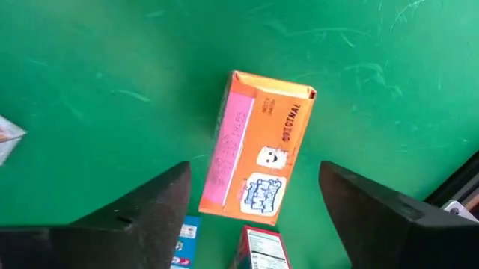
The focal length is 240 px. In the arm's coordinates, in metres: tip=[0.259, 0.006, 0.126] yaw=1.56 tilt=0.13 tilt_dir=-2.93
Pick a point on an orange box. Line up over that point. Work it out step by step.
Orange box: pixel (265, 112)
Spot straight below the gripper: (261, 168)
Gap right in the picture ~ 0.002 m
Gap up in the picture ~ 0.027 m
Picture right, in the arm's axes = (cos(yaw), sin(yaw)) = (cos(1.56), sin(1.56)) = (0.011, 1.000)
Picture up, in the arm's axes = (-sin(yaw), cos(yaw)) = (-1.000, 0.011)
Move = gap right * picture right + gap up * picture up = 0.002 * (0.011, 1.000) + 0.027 * (-1.000, 0.011) = (-0.027, 0.002) m
Goal = tip + move = (0.259, 0.006) + (-0.027, 0.002) = (0.232, 0.008) m
Distance to move = sqrt((-0.027)**2 + 0.002**2) = 0.027 m
Lined up to begin with (within 0.02 m)? 0.027 >= 0.02, so no
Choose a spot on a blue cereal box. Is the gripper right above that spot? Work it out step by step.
Blue cereal box: pixel (185, 241)
Spot straight below the gripper: (261, 168)
Gap right in the picture ~ -0.061 m
Gap up in the picture ~ -0.101 m
Picture right, in the arm's axes = (cos(yaw), sin(yaw)) = (cos(1.56), sin(1.56)) = (0.011, 1.000)
Picture up, in the arm's axes = (-sin(yaw), cos(yaw)) = (-1.000, 0.011)
Move = gap right * picture right + gap up * picture up = -0.061 * (0.011, 1.000) + (-0.101) * (-1.000, 0.011) = (0.100, -0.062) m
Goal = tip + move = (0.259, 0.006) + (0.100, -0.062) = (0.359, -0.056) m
Distance to move = sqrt(0.100**2 + (-0.062)**2) = 0.118 m
Lined up (within 0.02 m)? 0.118 >= 0.02, so no
